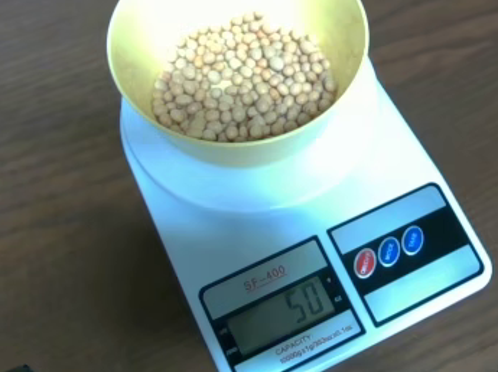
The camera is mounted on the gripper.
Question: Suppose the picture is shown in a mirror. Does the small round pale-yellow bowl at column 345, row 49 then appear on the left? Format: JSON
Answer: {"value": "yes"}

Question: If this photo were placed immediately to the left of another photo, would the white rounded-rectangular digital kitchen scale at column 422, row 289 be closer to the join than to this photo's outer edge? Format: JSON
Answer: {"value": "yes"}

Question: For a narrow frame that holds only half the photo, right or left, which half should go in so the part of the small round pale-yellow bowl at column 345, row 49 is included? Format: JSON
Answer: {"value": "right"}

